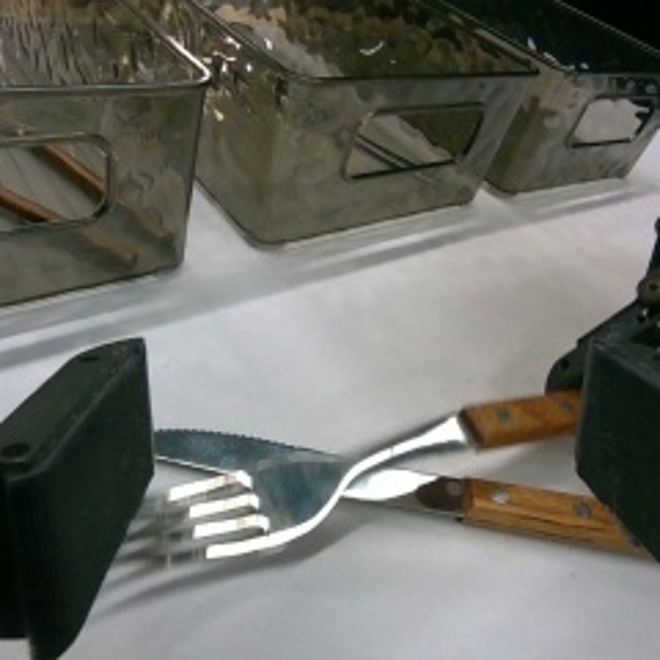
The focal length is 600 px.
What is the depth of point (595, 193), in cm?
39.6
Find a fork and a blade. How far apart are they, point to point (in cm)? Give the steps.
Fork: pixel (232, 515), depth ≈ 16.4 cm
Blade: pixel (204, 449), depth ≈ 17.6 cm
Gap in the image plane ≈ 1.9 cm
Depth gap = 17.6 - 16.4 = 1.2 cm
Distance = √(gap in the image plane² + depth gap²) = √(1.9² + 1.2²) = 2.2 cm
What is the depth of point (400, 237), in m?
0.30
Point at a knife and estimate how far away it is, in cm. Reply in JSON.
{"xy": [510, 507], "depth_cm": 18.0}
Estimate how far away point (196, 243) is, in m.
0.25
